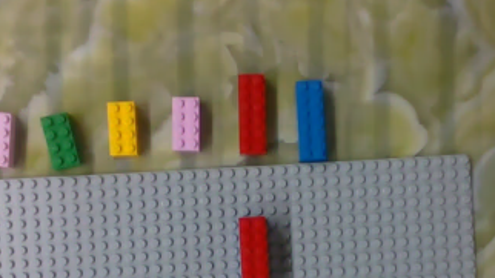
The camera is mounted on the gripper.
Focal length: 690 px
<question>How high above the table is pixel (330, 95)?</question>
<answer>0.0 centimetres</answer>
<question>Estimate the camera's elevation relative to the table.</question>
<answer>42.4 centimetres</answer>
